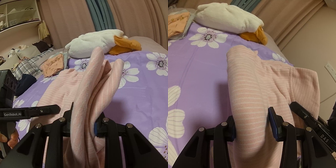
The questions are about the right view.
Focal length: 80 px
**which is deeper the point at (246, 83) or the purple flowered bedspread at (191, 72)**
purple flowered bedspread at (191, 72)

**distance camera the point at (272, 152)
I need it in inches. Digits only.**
3.0

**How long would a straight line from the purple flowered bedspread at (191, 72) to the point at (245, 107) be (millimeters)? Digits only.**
213

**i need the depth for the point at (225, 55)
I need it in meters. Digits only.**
0.337

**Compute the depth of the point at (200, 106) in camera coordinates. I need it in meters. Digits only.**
0.149

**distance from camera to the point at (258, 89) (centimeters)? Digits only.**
10.8

